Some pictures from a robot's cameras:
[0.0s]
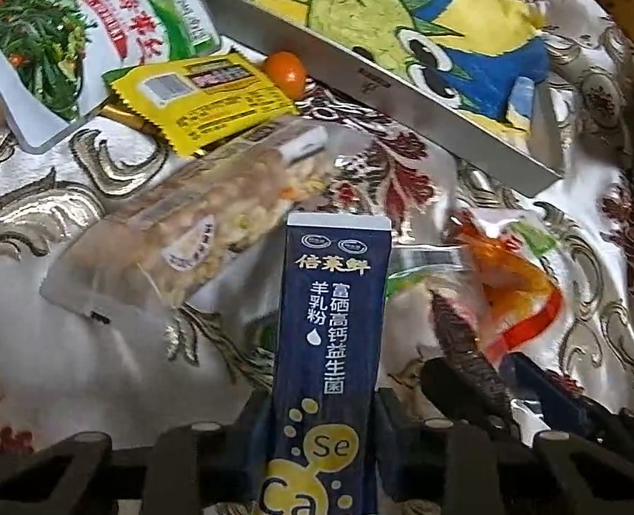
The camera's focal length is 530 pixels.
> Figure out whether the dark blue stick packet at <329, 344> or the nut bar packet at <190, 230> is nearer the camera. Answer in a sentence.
Comparing the nut bar packet at <190, 230> with the dark blue stick packet at <329, 344>, the nearer to the camera is the dark blue stick packet.
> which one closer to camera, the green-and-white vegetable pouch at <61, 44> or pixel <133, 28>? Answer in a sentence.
Between the green-and-white vegetable pouch at <61, 44> and pixel <133, 28>, the one closer to the camera is the green-and-white vegetable pouch at <61, 44>.
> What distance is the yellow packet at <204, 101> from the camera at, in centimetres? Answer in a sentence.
From where the picture was taken, the yellow packet at <204, 101> is about 23.9cm away.
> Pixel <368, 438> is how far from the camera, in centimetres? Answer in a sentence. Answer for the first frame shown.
Pixel <368, 438> has a depth from the camera of 12.8cm.
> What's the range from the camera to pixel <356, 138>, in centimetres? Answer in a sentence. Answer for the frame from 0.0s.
Along the camera's viewing axis, pixel <356, 138> is 30.5cm out.
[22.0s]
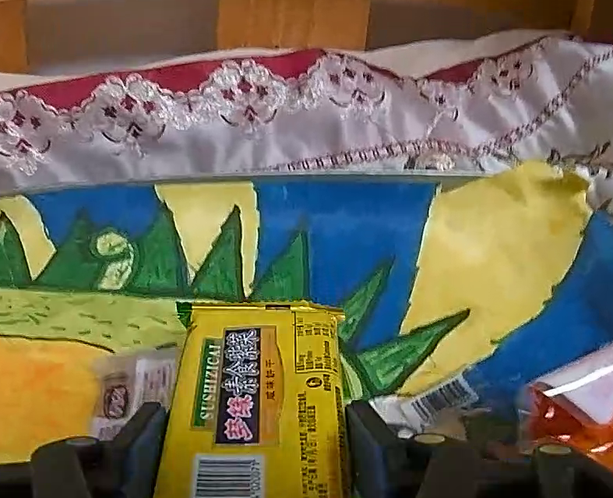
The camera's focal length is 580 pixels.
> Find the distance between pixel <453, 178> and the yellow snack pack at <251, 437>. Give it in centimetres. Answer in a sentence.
Taking depth into account, pixel <453, 178> and the yellow snack pack at <251, 437> are 22.3cm apart.
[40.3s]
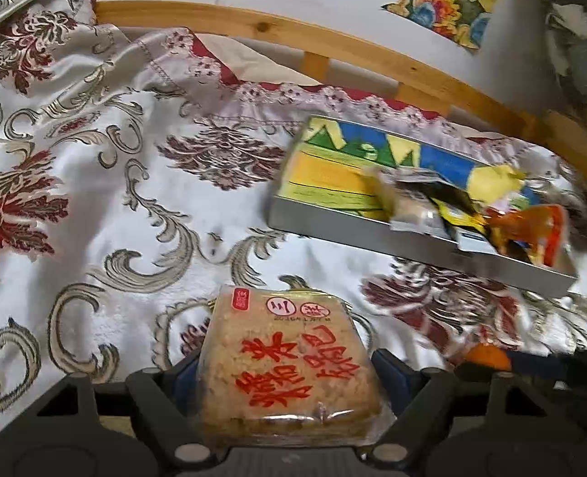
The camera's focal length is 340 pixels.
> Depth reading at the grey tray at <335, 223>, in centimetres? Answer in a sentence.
The camera sees the grey tray at <335, 223> at a depth of 30.1cm.
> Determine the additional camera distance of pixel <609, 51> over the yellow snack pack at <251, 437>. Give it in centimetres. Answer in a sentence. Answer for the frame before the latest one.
Depth-wise, pixel <609, 51> exceeds the yellow snack pack at <251, 437> by 21.4cm.
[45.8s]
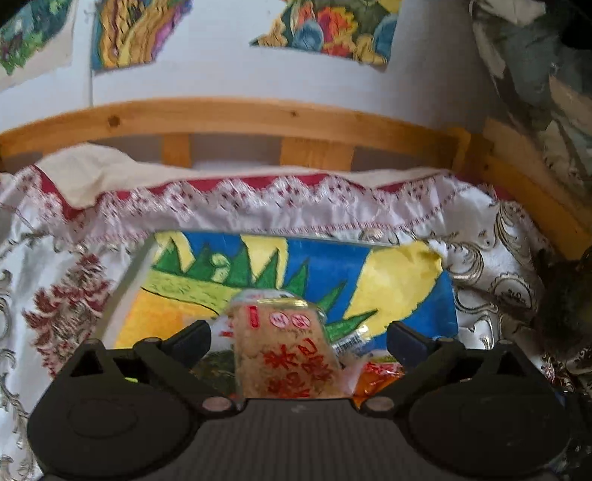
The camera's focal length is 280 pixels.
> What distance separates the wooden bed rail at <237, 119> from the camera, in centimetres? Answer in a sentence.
The depth at the wooden bed rail at <237, 119> is 38.5cm.
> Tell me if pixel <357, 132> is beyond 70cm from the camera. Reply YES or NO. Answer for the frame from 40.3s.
NO
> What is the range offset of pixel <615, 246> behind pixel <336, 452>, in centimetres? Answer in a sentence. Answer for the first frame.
Pixel <615, 246> sits deeper in the scene than pixel <336, 452>, by 28.4cm.
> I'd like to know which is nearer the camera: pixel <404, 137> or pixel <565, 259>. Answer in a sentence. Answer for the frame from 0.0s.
Of pixel <404, 137> and pixel <565, 259>, nearest the camera position is pixel <404, 137>.
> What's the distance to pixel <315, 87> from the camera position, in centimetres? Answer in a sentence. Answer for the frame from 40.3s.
The camera is separated from pixel <315, 87> by 50.5cm.
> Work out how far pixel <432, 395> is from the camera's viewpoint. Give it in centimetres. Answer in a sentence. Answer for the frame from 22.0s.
The distance between the lens and pixel <432, 395> is 24.2cm.
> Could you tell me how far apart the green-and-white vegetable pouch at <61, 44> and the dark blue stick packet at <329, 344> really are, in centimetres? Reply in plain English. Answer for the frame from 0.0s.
Straight-line distance, the green-and-white vegetable pouch at <61, 44> to the dark blue stick packet at <329, 344>: 18.1cm.
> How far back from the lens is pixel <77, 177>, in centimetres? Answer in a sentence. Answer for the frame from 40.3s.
Relative to the camera, pixel <77, 177> sits at a depth of 22.3cm.
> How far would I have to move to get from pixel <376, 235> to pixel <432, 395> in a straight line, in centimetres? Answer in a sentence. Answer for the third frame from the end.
The Euclidean distance from pixel <376, 235> to pixel <432, 395> measures 9.7cm.
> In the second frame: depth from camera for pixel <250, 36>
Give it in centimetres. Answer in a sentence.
From where the picture was taken, pixel <250, 36> is about 41.7cm away.
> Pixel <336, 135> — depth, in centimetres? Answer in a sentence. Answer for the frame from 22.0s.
As far as I can tell, pixel <336, 135> is 35.1cm from the camera.
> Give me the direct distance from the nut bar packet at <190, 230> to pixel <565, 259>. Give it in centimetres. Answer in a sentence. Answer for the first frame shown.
As the crow flies, the nut bar packet at <190, 230> to pixel <565, 259> is 34.5cm.
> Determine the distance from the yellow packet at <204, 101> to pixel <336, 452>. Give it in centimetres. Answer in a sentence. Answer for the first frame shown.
Between the yellow packet at <204, 101> and pixel <336, 452>, the distance is 17.7cm.
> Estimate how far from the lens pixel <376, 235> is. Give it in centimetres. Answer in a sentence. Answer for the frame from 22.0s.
As far as I can tell, pixel <376, 235> is 30.7cm from the camera.
